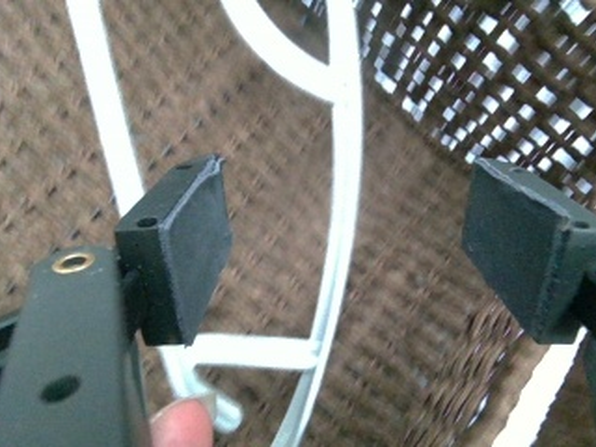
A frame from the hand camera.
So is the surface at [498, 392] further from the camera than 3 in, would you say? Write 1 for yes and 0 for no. 1
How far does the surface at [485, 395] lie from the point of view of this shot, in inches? The camera is 6.0 in from the surface at [485, 395].
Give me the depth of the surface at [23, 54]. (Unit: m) Approximately 0.222 m.
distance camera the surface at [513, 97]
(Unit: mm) About 186 mm.
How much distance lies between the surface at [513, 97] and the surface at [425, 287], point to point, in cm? It comes to 10.5 cm.
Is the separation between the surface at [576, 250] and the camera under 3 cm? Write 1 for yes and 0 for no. 0
